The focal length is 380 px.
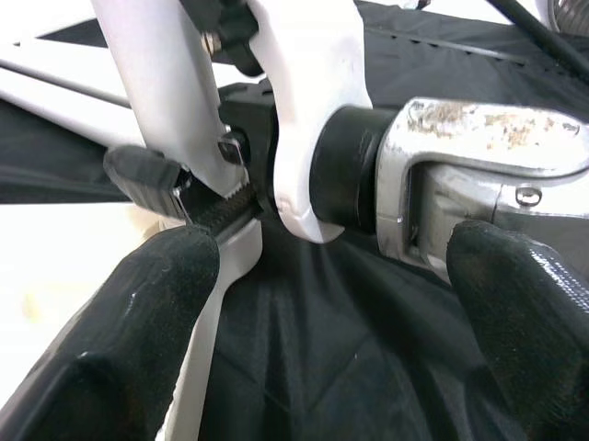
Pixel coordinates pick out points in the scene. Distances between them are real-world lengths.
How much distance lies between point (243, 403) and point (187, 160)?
104 millimetres

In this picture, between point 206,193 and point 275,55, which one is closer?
point 275,55

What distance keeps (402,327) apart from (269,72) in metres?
0.131

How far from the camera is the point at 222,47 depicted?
0.113m

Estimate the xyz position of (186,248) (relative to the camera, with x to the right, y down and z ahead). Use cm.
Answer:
(-2.5, 0.7, 8.3)

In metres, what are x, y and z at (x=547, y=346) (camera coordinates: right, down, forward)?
(0.042, 0.022, 0.063)

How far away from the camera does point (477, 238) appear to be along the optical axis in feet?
0.277

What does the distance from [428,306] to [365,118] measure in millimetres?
111

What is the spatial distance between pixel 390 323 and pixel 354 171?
0.097 metres

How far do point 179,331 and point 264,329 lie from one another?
110mm

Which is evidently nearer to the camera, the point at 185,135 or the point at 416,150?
the point at 416,150

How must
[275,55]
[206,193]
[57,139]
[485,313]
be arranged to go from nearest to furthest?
[485,313]
[275,55]
[206,193]
[57,139]

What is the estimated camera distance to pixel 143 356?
6.2cm

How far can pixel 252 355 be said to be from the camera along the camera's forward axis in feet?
0.561

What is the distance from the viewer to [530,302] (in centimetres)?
6.6

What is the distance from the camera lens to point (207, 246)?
9.2 cm

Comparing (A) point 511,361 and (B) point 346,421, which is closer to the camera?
(A) point 511,361

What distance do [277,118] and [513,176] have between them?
7.1cm

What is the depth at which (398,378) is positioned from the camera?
0.162 m

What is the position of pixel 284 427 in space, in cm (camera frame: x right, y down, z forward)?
(-0.5, 8.5, 14.9)

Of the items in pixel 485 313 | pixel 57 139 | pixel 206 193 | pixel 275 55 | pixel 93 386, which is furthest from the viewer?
pixel 57 139

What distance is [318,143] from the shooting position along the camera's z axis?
0.120 meters

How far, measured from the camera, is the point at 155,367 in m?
0.065
